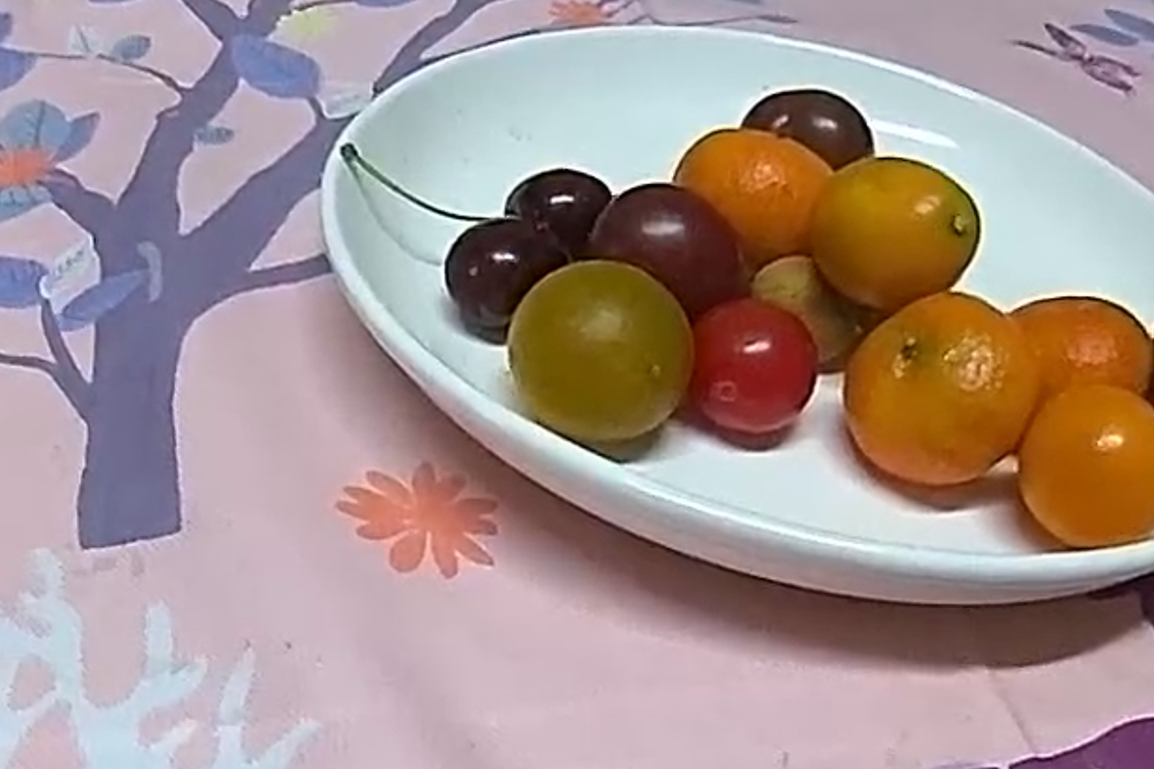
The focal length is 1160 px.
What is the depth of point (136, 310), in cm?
26.9
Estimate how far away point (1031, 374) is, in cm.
23.2
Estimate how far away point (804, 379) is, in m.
0.245
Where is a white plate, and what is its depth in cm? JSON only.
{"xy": [620, 102], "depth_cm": 35.6}
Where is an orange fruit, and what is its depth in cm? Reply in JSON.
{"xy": [942, 391], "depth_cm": 23.0}
